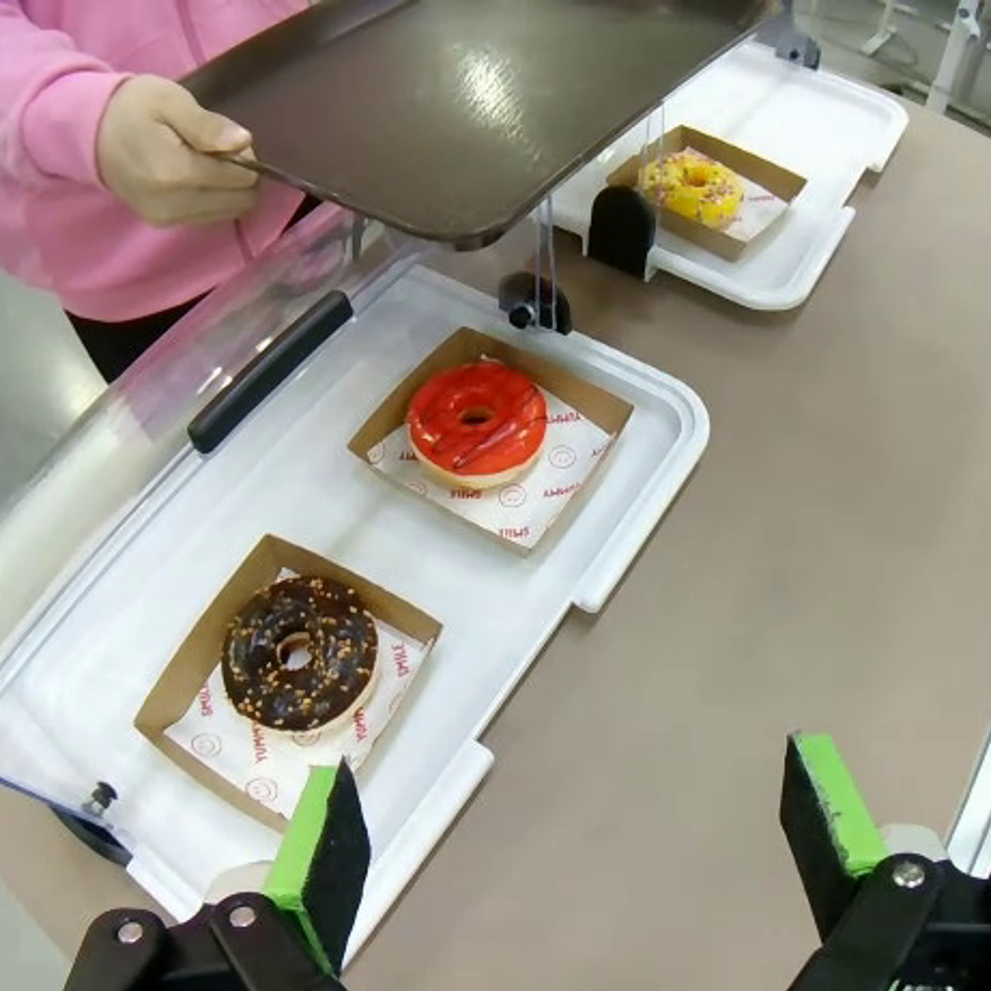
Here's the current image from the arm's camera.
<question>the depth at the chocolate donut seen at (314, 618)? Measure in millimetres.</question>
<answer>418 millimetres from the camera.</answer>
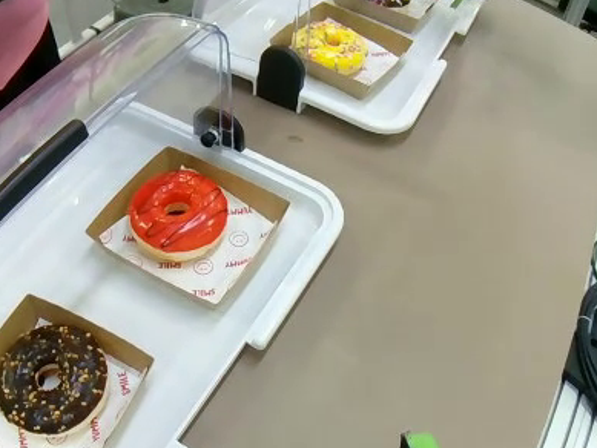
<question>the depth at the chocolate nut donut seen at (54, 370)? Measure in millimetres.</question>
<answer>419 millimetres from the camera.</answer>
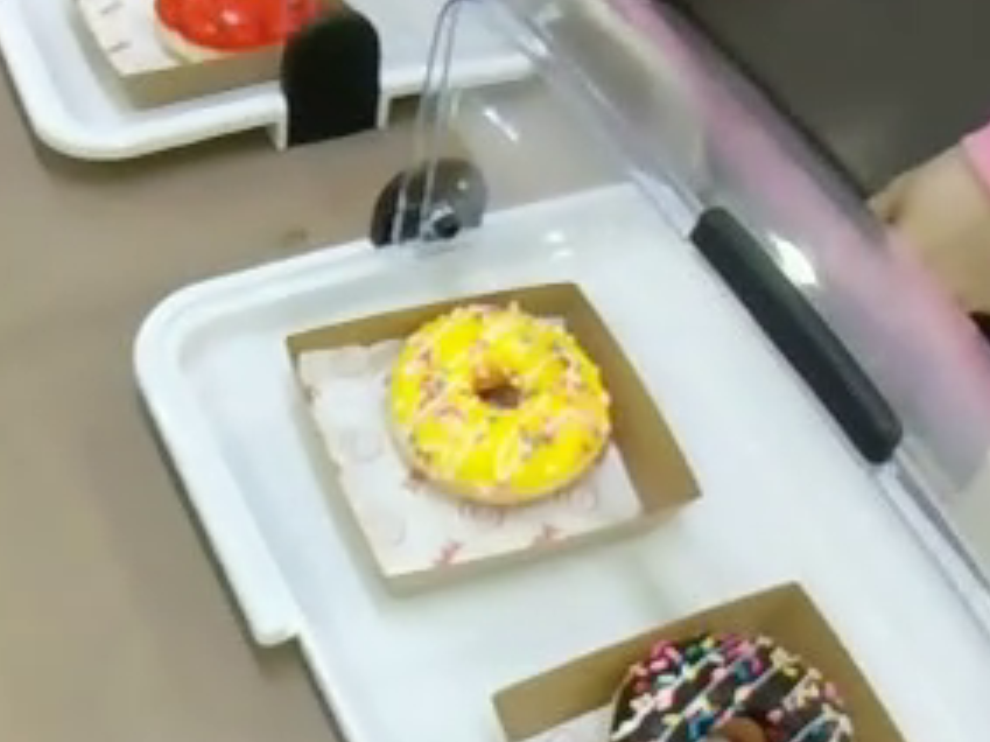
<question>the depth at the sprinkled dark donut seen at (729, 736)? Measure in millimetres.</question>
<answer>447 millimetres from the camera.</answer>
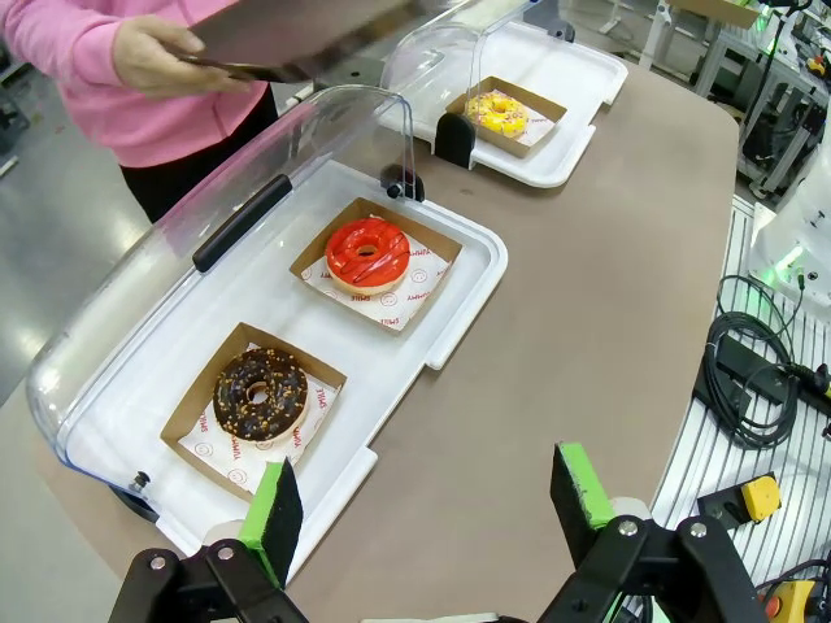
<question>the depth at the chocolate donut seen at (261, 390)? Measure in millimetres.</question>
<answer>419 millimetres from the camera.</answer>
